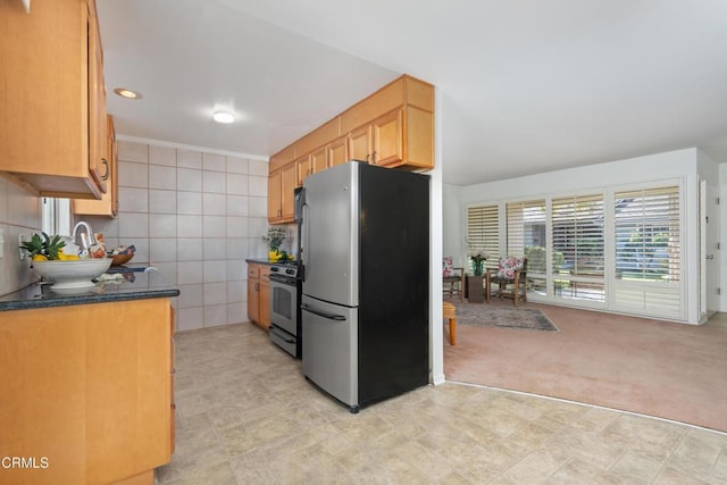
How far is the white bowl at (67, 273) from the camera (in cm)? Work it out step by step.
Endpoints: (33, 269), (110, 265)
Physical size: about 35.9 cm
Size in the image = sqrt((110 - 33)^2 + (269 - 265)^2) = 77 px
Focal length: about 330 px
Depth = focal length * physical size / size in the image = 330 * 35.9 / 77 = 153.9 cm
